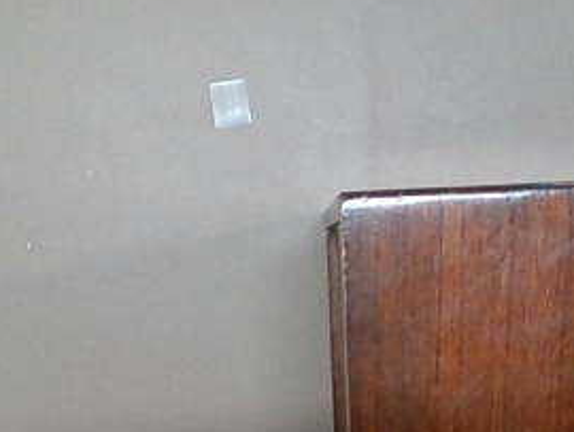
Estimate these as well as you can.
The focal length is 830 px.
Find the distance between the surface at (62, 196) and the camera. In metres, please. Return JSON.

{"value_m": 0.565}

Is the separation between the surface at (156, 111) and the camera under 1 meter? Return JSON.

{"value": true}

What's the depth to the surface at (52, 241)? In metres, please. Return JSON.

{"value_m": 0.564}

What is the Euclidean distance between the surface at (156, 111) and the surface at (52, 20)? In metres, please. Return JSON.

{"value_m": 0.092}

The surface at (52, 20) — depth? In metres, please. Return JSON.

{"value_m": 0.570}

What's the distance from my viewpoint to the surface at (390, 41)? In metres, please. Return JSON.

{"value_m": 0.569}

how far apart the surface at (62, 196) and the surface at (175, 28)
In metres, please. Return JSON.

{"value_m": 0.135}

